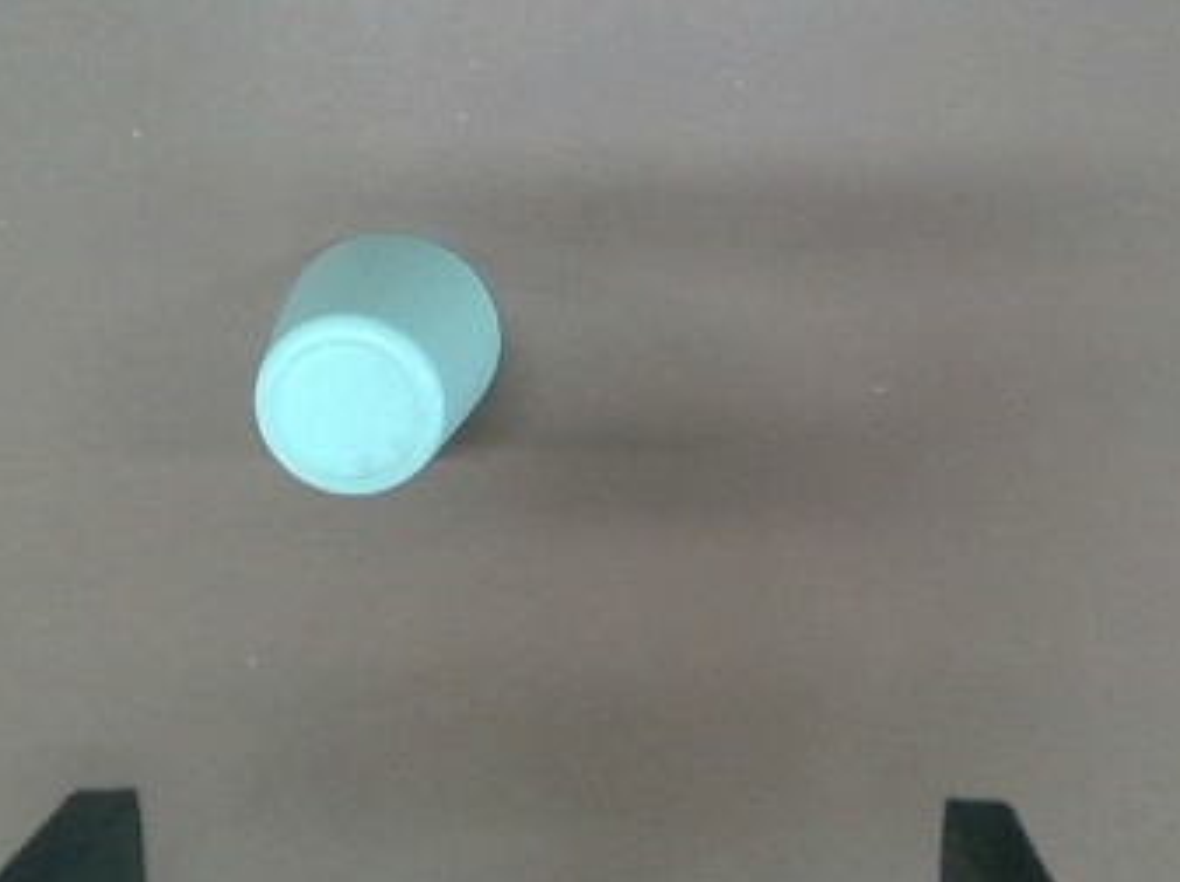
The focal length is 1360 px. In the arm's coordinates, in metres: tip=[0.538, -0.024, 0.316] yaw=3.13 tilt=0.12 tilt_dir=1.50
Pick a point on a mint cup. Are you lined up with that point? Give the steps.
Mint cup: at (376, 372)
Spot straight below the gripper: (611, 295)
Offset right in the image ≈ -0.067 m
Offset up in the image ≈ -0.005 m
Image right, in the arm's axes = (cos(yaw), sin(yaw)) = (cos(3.13), sin(3.13)) = (-1.000, 0.012)
Image up, in the arm's axes = (-sin(yaw), cos(yaw)) = (-0.012, -1.000)
Move = offset right · image right + offset up · image up = -0.067 · (-1.000, 0.012) + (-0.005) · (-0.012, -1.000) = (0.067, 0.004) m
Goal = tip + move = (0.538, -0.024) + (0.067, 0.004) = (0.605, -0.020) m
Length of the move = √(0.067² + 0.004²) = 0.067 m
Lined up (within 0.02 m)? 0.067 ≥ 0.02, so no
